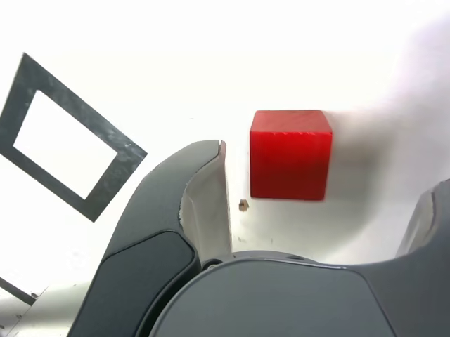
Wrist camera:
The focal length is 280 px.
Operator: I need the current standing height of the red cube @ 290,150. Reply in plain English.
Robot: It's 42 millimeters tall.
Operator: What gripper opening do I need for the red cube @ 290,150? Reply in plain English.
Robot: I'd estimate 39 millimeters.
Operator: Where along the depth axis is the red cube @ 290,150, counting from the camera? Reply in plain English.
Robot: The camera is 135 millimeters from the red cube @ 290,150.
